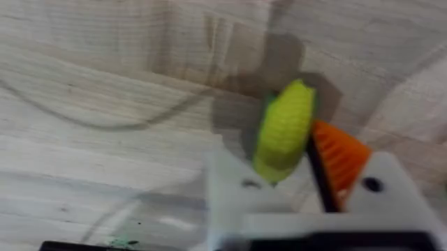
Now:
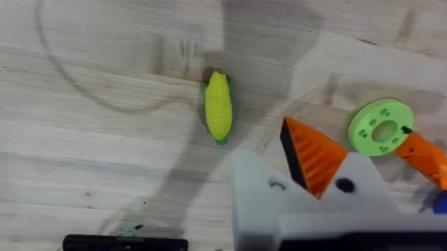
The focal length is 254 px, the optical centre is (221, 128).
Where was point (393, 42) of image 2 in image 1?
out of view
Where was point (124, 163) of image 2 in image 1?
[109, 183]
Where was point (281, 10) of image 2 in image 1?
out of view
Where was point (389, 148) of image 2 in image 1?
out of view
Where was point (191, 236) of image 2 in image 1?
out of view
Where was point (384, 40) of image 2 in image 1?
out of view
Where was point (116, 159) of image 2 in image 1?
[96, 178]
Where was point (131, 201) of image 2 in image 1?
[121, 221]
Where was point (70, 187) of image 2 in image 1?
[37, 200]
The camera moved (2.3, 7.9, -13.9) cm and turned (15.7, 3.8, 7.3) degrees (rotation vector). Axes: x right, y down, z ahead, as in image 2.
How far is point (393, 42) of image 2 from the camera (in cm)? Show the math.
Match in image 1: out of view, so can't triangulate
Depth by eye ≈ 32.1 cm
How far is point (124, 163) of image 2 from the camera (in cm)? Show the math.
Match in image 1: (109, 183)
Lens distortion: small
With the camera's turn undone = (109, 183) rotated by (-15.7, -3.8, -7.3) degrees = (88, 284)
Shift in y = 284 - 163 = 121 px
Pixels from centre = 284 - 128 = 156 px
Depth = (focal length · move down - pixels from centre · move ahead) / shift = (254 · 7.9 - 156 · (-13.9)) / 121 = (2006.6 - (-2168.4)) / 121 = 4175 / 121 = 34.5 cm
